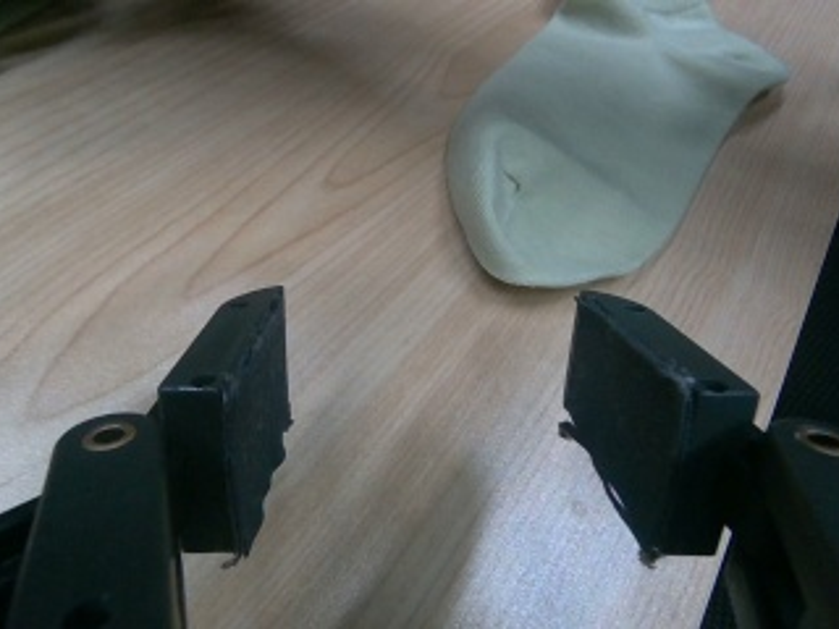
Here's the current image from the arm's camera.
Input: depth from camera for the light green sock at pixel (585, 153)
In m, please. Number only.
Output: 0.182
